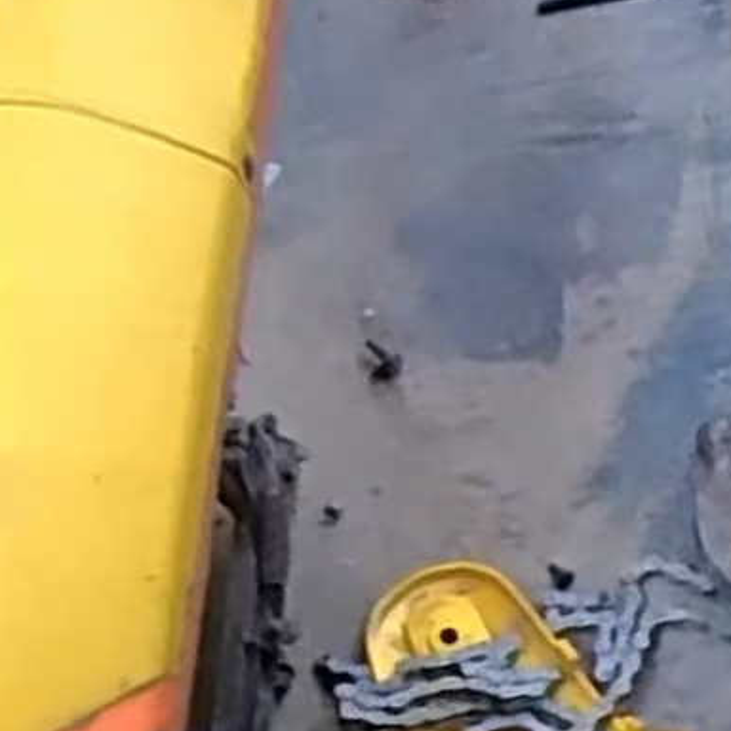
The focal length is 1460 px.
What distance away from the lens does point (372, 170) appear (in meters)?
0.79

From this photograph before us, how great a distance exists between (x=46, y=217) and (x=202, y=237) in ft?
0.16

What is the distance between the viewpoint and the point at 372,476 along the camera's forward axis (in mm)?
708

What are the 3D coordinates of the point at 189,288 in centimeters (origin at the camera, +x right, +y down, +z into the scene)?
(-5.7, -2.5, 48.8)

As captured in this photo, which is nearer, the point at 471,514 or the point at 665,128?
the point at 471,514

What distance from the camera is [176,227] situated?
0.49 meters

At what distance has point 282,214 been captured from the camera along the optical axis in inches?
30.51

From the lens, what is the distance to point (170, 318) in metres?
0.48

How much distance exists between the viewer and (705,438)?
2.207ft

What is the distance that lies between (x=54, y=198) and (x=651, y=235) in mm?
372

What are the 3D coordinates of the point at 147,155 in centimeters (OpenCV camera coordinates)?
(-7.2, -7.0, 49.8)

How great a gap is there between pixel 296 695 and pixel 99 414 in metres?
0.25

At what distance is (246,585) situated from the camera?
639 mm

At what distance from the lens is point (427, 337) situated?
2.440 feet

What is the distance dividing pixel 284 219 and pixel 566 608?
0.26m

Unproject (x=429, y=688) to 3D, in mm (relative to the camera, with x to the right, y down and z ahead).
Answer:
(28, 142, 642)

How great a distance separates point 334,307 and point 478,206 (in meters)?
0.10

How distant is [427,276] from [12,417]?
342 millimetres

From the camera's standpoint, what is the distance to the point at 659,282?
2.451 feet
